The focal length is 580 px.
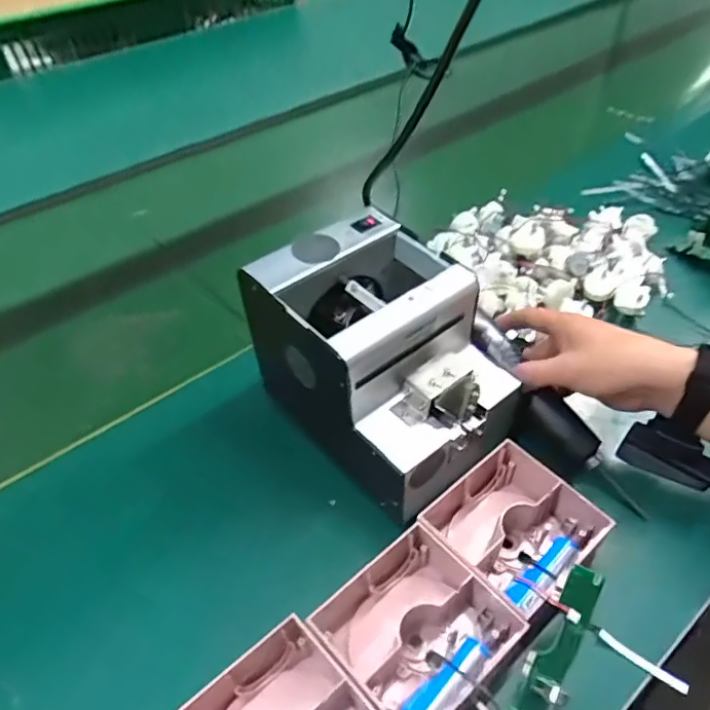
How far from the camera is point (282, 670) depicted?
0.356 meters

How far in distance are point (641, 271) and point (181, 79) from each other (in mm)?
726

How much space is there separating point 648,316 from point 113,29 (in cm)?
107.9

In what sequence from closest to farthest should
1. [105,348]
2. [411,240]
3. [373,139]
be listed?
[411,240] → [105,348] → [373,139]

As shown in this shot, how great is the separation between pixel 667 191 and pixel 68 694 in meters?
0.802

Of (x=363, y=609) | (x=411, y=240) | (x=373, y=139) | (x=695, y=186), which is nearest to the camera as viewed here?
(x=363, y=609)

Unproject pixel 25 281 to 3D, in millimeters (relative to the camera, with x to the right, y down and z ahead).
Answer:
(-398, -83, 757)

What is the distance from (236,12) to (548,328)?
114.4cm

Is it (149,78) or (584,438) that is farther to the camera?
(149,78)

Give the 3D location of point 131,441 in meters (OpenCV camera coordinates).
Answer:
(-0.188, 0.077, 0.502)

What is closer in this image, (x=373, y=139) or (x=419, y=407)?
(x=419, y=407)

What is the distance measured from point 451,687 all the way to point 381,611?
70 millimetres

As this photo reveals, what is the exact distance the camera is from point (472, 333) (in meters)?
0.462

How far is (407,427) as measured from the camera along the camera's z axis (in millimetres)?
409

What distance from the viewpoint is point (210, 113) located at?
96.9cm

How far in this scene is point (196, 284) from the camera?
0.685 metres

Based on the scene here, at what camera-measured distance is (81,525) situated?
45.8cm

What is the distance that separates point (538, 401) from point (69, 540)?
0.388m

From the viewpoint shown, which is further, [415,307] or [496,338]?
[496,338]

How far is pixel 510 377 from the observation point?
0.435m

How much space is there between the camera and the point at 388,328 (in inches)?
15.41

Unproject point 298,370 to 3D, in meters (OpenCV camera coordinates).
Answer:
(-0.040, 0.014, 0.429)

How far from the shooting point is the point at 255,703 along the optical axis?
13.73 inches
